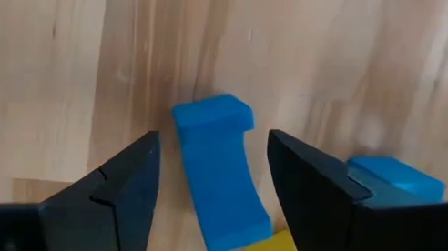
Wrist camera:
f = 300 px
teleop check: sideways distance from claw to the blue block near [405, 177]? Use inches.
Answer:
right 3.8 in
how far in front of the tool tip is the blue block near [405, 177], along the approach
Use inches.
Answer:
0.9 in
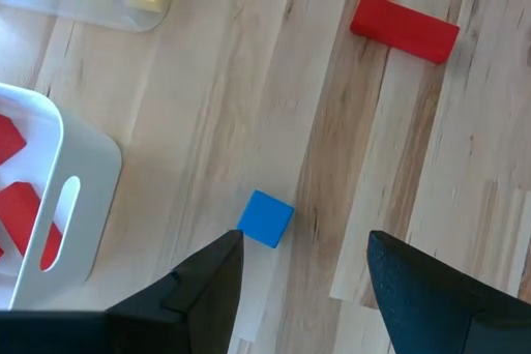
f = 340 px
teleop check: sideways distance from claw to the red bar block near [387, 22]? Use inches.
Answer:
right 2.7 in
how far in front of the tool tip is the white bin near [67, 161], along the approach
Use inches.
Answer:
3.4 in
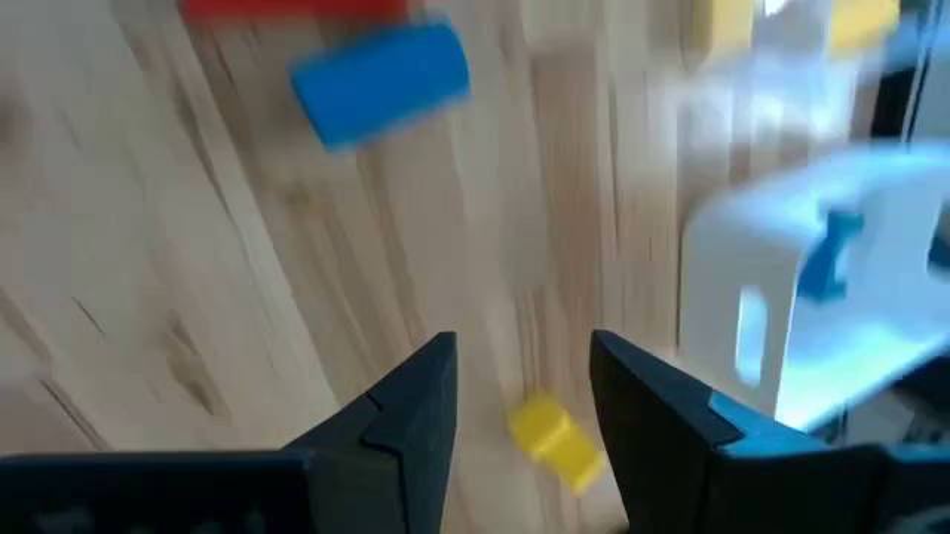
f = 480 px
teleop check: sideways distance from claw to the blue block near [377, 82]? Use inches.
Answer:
left 1.9 in
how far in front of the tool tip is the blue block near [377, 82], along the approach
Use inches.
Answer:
3.6 in
